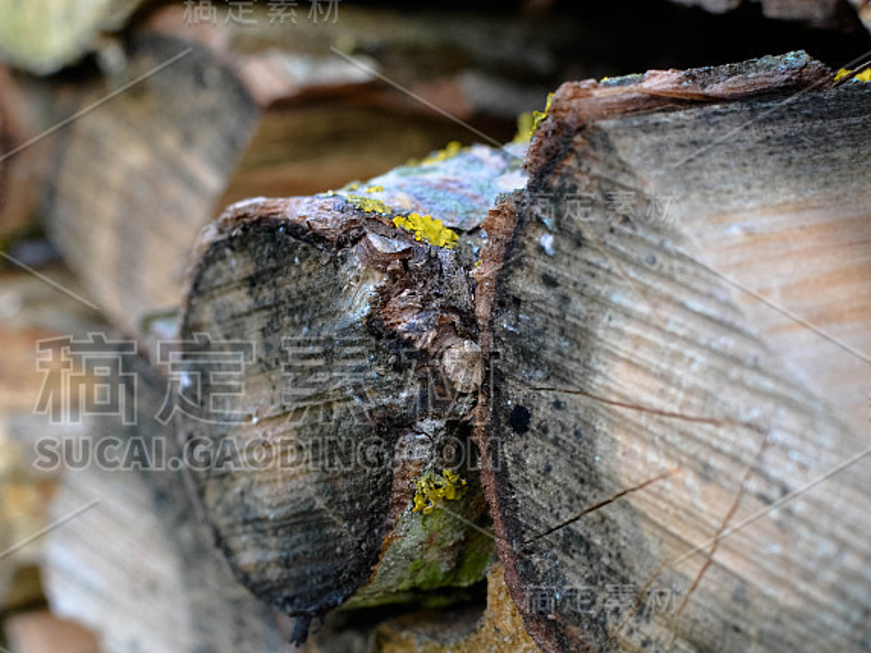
distance from camera to the cut log seen at (344,388), in millimetres? Leave out the unit.

293

I want to know how far the spot at (778,270) is from the camera. In millimetres, please. Leave out the unit.

248

Quick check: how far is the cut log seen at (344,388) from the spot at (561,493), in millimetres? Leave out the unit.

51

What's the length of the vector from the spot at (778,270) to the spot at (381,323), in millimetres? Leave out the unit.

76

Work out how far the spot at (381,323) is from the camera's viewpoint. In millimetres, please. Leave out the unit.

282

Tell me the distance from the viewpoint to the spot at (411,331). In millimetres, please. Leave out the unit.

279

The spot at (561,493) — depth, in millimetres? Leave out the unit.

269

